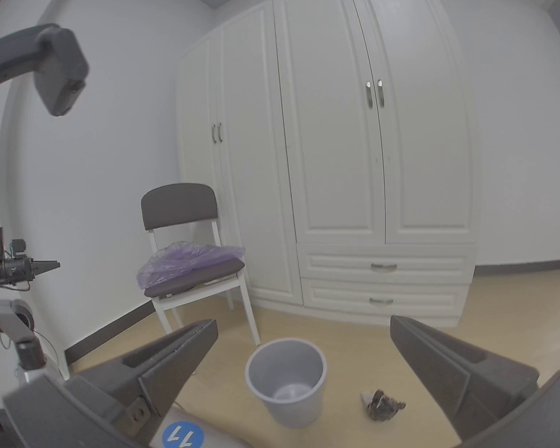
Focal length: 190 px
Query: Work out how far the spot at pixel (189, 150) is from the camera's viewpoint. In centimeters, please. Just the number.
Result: 110.5
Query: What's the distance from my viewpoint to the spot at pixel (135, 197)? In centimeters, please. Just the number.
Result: 110.8
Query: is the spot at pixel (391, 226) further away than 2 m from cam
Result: No
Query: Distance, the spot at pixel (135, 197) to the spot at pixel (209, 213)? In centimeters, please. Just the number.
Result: 62.4
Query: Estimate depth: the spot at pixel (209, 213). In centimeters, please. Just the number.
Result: 99.7
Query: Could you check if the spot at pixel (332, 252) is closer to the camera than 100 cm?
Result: Yes
